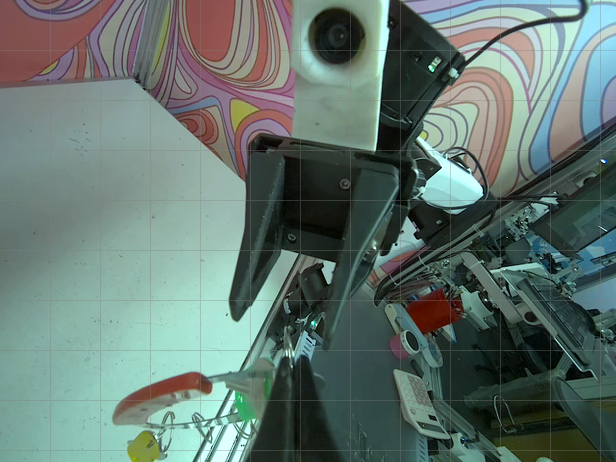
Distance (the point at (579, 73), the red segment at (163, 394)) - 32.2 in.
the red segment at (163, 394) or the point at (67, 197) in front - The red segment at (163, 394).
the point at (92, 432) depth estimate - 12.5 in.
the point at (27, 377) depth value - 12.0 in.
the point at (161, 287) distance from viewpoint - 18.5 in.
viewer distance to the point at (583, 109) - 22.3 in.
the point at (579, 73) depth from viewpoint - 21.3 in.
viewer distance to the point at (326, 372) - 23.5 in.
